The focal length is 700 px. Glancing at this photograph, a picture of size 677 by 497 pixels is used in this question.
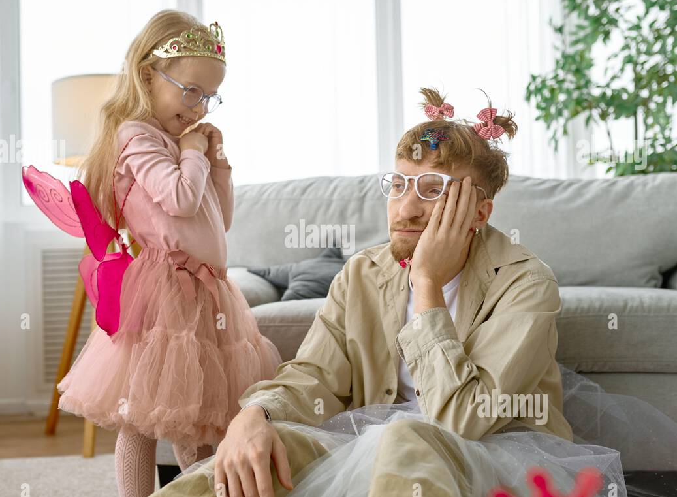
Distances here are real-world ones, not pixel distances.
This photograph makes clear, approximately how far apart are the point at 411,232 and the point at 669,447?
72cm

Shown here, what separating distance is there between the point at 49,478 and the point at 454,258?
169 centimetres

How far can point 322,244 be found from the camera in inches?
103

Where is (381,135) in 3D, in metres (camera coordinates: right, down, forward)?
(0.22, -0.59, 3.68)

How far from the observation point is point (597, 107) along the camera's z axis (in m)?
3.32

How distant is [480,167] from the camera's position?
4.54ft

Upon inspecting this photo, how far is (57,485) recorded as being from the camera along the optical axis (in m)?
2.20

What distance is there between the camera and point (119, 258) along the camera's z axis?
156 cm

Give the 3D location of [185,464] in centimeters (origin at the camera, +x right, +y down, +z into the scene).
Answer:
(-36, 50, 161)

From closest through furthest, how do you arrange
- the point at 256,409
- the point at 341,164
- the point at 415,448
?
1. the point at 415,448
2. the point at 256,409
3. the point at 341,164

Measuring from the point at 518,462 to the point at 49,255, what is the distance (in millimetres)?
2911

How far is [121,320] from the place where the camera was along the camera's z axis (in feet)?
4.83

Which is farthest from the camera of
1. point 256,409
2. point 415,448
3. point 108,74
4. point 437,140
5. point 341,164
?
point 341,164

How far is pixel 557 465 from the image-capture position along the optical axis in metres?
1.09

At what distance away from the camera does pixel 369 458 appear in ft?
3.32

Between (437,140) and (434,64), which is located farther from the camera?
(434,64)

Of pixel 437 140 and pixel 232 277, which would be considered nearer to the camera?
pixel 437 140

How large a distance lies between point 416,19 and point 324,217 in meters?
1.59

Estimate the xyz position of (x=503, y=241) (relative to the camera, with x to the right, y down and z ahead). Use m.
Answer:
(0.32, -0.01, 1.39)

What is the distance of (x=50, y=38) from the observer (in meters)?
3.53

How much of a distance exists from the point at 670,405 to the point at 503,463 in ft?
3.33

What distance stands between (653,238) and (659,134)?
138 centimetres

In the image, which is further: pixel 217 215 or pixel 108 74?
pixel 108 74
